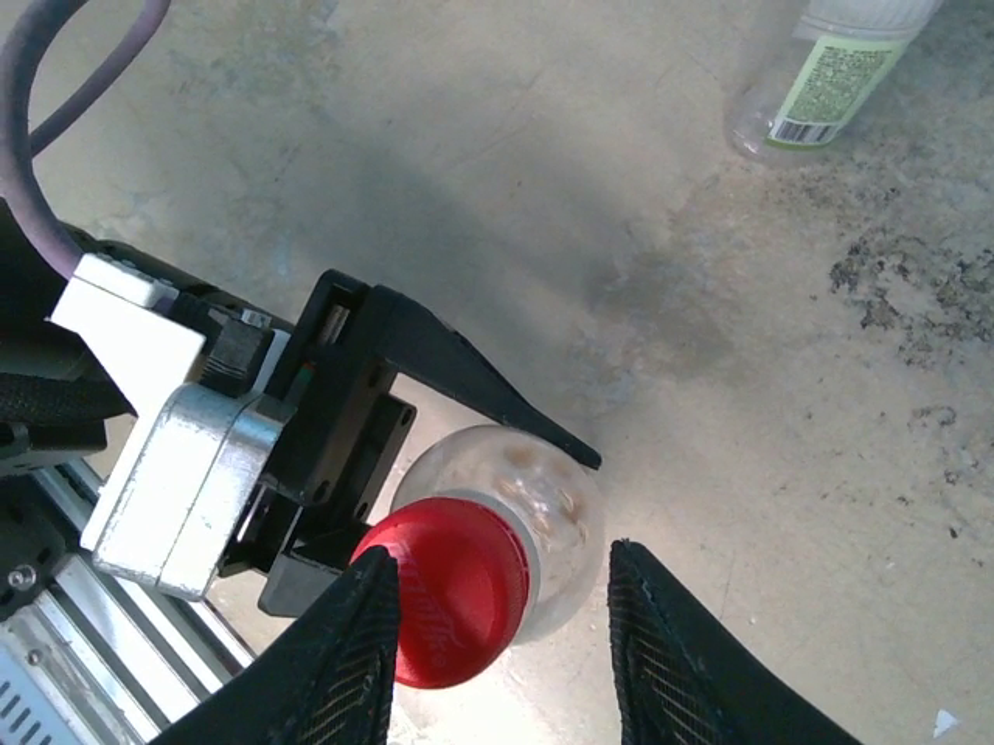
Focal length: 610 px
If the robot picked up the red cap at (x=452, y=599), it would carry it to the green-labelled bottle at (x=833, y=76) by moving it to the right in the frame.
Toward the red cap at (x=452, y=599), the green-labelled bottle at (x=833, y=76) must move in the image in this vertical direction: down.
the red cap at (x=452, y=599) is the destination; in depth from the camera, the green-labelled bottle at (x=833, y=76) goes closer
